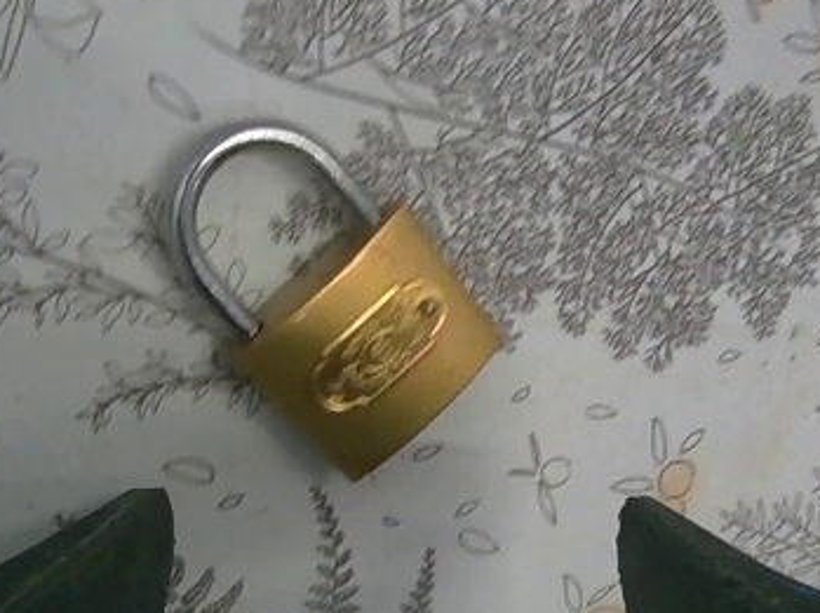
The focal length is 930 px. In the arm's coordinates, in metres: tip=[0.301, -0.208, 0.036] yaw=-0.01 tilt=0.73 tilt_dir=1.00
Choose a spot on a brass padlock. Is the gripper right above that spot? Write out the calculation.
Brass padlock: at (367, 337)
Going straight down, the gripper lands at: (346, 478)
Error right in the picture ~ -0.001 m
Error up in the picture ~ 0.028 m
Picture right, in the arm's axes = (cos(yaw), sin(yaw)) = (cos(-0.01), sin(-0.01)) = (1.000, -0.010)
Picture up, in the arm's axes = (-sin(yaw), cos(yaw)) = (0.010, 1.000)
Move = error right * picture right + error up * picture up = -0.001 * (1.000, -0.010) + 0.028 * (0.010, 1.000) = (-0.001, 0.028) m
Goal = tip + move = (0.301, -0.208) + (-0.001, 0.028) = (0.300, -0.180) m
Length of the move = sqrt((-0.001)**2 + 0.028**2) = 0.028 m
Lined up (within 0.02 m)? 0.028 >= 0.02, so no
